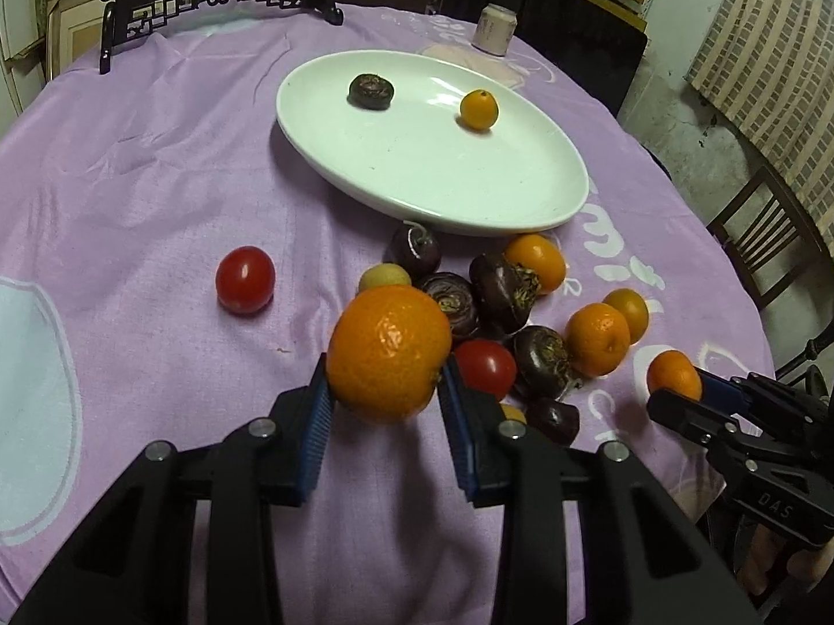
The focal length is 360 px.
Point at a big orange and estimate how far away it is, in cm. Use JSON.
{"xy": [390, 343], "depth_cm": 10.1}
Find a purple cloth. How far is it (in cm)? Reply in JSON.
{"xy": [98, 304], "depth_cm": 13.6}
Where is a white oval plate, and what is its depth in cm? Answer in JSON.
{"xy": [406, 159], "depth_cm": 25.0}
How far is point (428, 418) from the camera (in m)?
0.148
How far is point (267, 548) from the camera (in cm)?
4.6
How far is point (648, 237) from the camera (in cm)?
27.3
